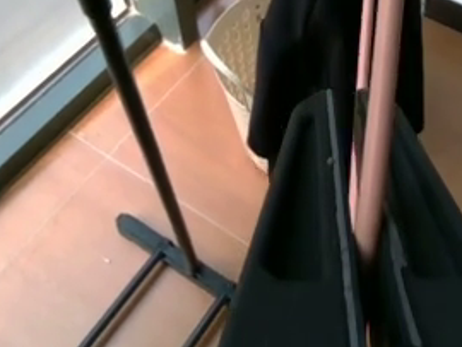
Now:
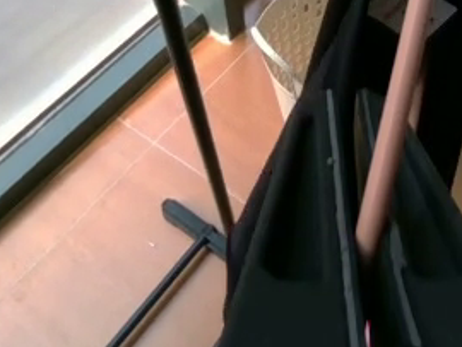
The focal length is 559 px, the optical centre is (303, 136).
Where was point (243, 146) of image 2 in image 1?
[201, 157]
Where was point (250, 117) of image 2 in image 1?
[206, 127]
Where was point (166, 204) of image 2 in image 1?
[121, 218]
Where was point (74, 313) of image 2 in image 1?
[27, 334]
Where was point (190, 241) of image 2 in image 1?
[146, 256]
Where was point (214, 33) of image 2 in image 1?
[168, 42]
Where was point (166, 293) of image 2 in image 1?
[123, 309]
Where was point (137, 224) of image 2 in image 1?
[91, 240]
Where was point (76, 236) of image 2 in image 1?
[28, 254]
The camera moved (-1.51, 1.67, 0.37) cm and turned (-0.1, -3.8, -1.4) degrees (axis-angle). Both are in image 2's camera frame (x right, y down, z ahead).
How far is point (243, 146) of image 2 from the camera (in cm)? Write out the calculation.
Same point in image 1: (201, 157)
Lens distortion: small
Without the rotation = (201, 157) rotated by (0.1, 3.8, 1.4) degrees = (238, 154)
Shift in y = 154 - 146 = 8 px, too small to triangulate
Depth by eye ~ 131.9 cm
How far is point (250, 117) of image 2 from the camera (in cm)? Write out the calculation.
Same point in image 1: (206, 127)
Lens distortion: small
Without the rotation = (206, 127) rotated by (0.1, 3.8, 1.4) degrees = (244, 124)
Shift in y = 124 - 117 = 7 px, too small to triangulate
Depth by eye ~ 137.0 cm
